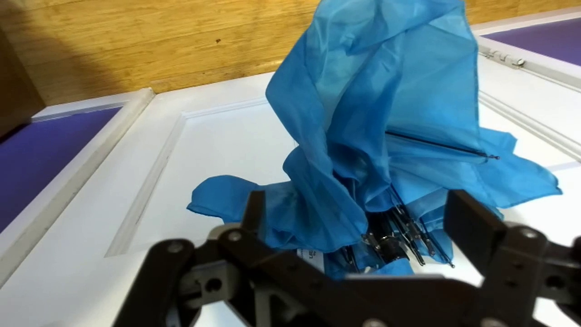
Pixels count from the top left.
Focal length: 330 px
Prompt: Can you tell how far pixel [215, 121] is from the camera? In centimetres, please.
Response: Pixel [215, 121] sits about 85.7 centimetres away.

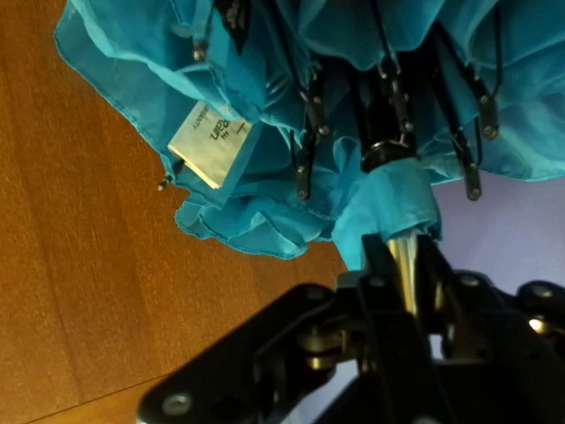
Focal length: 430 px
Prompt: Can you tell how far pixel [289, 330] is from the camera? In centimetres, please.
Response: Pixel [289, 330] sits about 10.4 centimetres away.

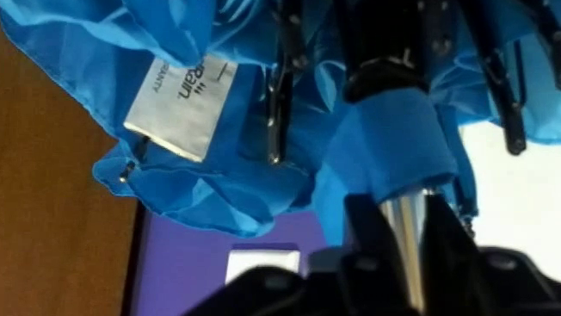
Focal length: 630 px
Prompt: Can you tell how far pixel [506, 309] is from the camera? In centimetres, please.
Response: Pixel [506, 309] sits about 10.5 centimetres away.

